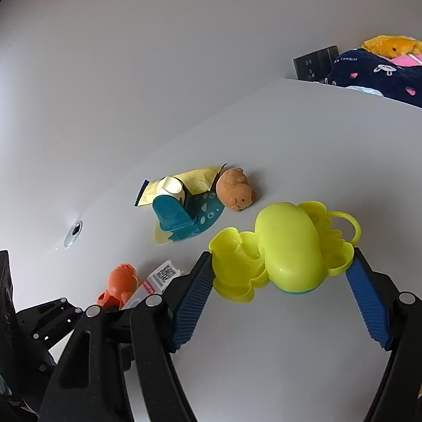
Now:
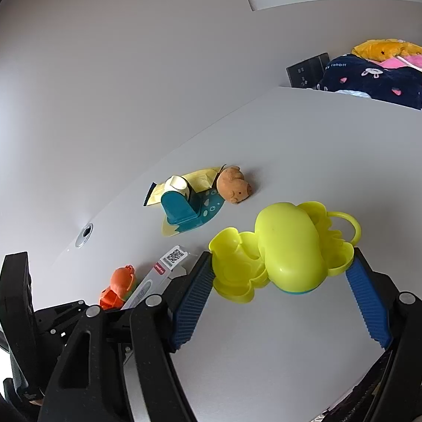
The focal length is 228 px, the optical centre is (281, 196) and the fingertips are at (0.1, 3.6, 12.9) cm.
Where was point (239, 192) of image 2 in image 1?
[242, 199]
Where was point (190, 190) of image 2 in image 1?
[185, 192]
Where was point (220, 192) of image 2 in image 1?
[220, 197]
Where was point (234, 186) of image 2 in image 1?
[236, 192]
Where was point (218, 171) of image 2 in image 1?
[218, 172]
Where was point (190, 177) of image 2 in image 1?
[185, 177]
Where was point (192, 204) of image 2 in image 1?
[188, 209]
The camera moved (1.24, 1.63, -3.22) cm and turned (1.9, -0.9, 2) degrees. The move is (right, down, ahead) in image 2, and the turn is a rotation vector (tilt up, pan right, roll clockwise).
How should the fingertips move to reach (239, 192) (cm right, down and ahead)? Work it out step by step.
In image 1: (242, 199)
Lens distortion: small
Corrected for the turn = (242, 199) rotated by (-1.9, 0.9, -2) degrees = (246, 208)
Parallax in y = 208 − 192 = 16 px
Pixels from centre = 208 − 196 = 12 px
Depth = (focal length × move down − pixels from centre × move ahead) / parallax = (228 × 1.63 − 12 × (-3.22)) / 16 = (371.64 − (-38.64)) / 16 = 410.28 / 16 = 25.6 cm
Right of the camera = (x − centre x) × depth / focal length = (239 − 281) × 25.6 / 228 = -4.7 cm
Down from the camera = (y − centre y) × depth / focal length = (192 − 196) × 25.6 / 228 = -0.4 cm
From the fingertips = (right, down, depth) − fingertips = (-4.7, -0.4, 25.6) − (0.1, 3.6, 12.9) = (-4.8, -4.0, 12.7) cm
Is that point where the fingertips would close? no
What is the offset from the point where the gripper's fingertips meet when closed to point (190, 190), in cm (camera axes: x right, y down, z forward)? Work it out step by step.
In image 1: (185, 192)
Lens distortion: too large to triangulate
Depth by eye ≈ 27.7 cm
Right of the camera ≈ -11.7 cm
Down from the camera ≈ -0.8 cm
From the fingertips = (right, down, depth) − fingertips = (-11.7, -0.8, 27.7) − (0.1, 3.6, 12.9) = (-11.8, -4.4, 14.8) cm
Is that point where the fingertips would close? no
